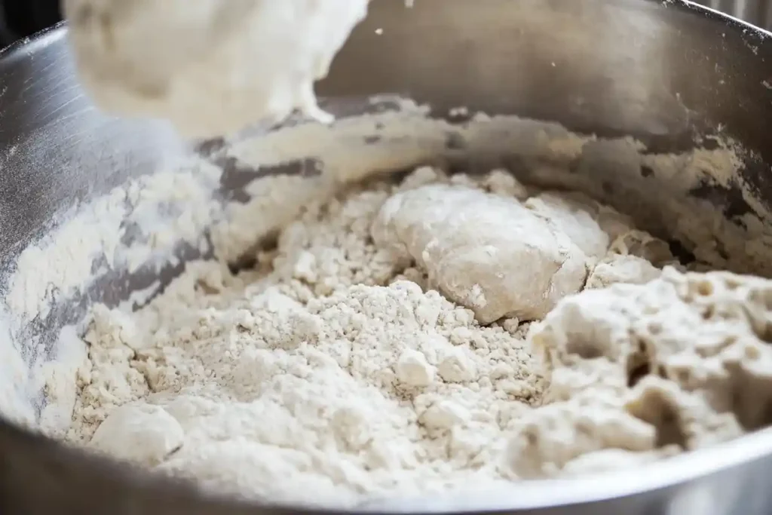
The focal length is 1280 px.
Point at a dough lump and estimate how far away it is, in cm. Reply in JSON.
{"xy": [492, 247], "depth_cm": 49.1}
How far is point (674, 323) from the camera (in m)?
0.396
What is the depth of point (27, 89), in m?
0.469
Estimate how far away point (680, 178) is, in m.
0.509
